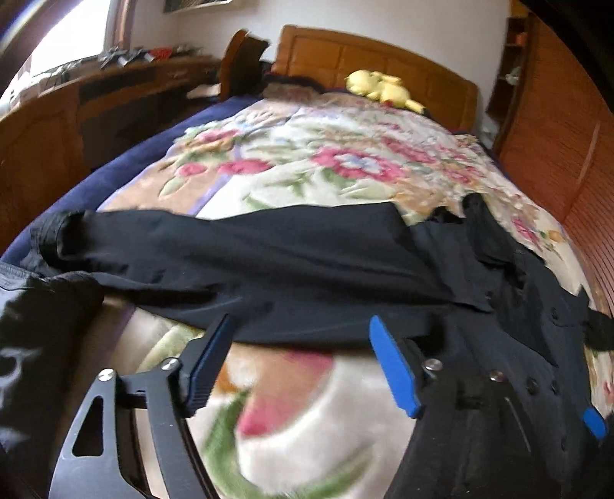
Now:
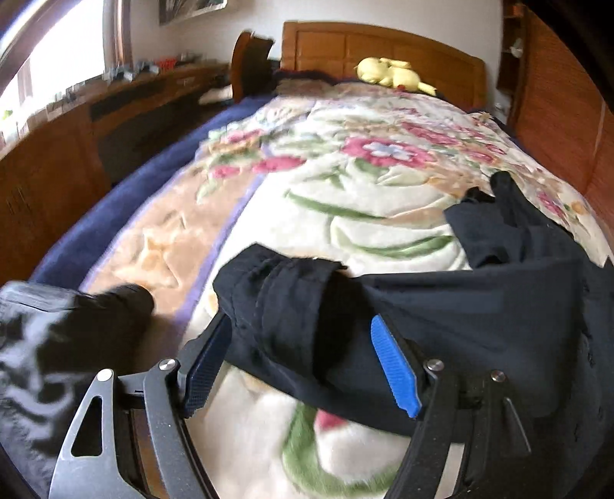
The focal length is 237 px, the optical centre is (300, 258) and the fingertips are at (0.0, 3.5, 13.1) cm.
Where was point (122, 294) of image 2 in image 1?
[73, 281]
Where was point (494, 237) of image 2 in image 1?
[456, 258]
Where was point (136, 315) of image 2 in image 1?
[82, 302]
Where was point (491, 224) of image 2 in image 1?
[456, 244]
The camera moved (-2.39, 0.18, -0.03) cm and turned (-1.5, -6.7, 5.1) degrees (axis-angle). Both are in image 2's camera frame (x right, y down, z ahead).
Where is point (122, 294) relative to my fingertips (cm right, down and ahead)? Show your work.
Same point in image 1: (73, 281)
Lens distortion: too large to triangulate
Depth ≈ 13.6 cm
Right of the camera ≈ -13.0 cm
Down from the camera ≈ 2.6 cm
Offset = (right, down, depth) - fingertips = (-13.0, 2.6, 13.6) - (0.0, 3.5, 13.1) = (-13.0, -0.9, 0.5) cm
Between the fingers? no
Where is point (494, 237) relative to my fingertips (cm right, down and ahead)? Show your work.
Same point in image 1: (456, 258)
Lens distortion: too large to triangulate
Depth ≈ 18.5 cm
Right of the camera ≈ 20.2 cm
Down from the camera ≈ -2.1 cm
Offset = (right, down, depth) - fingertips = (20.2, -2.1, 18.5) - (0.0, 3.5, 13.1) = (20.2, -5.6, 5.4) cm
Between the fingers? no
